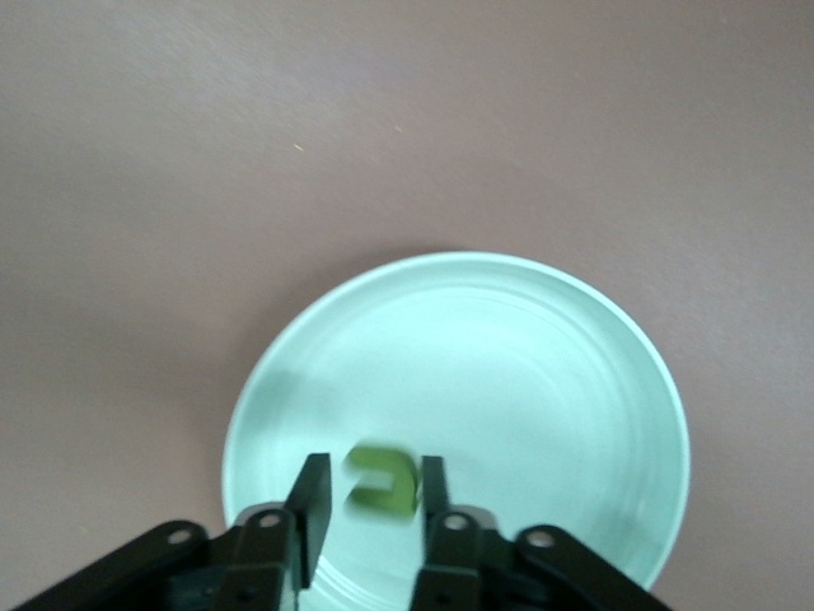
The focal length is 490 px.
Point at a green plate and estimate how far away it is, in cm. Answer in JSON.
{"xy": [487, 362], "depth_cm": 22.1}
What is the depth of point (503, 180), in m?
0.22
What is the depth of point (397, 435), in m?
0.22
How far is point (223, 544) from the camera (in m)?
0.12
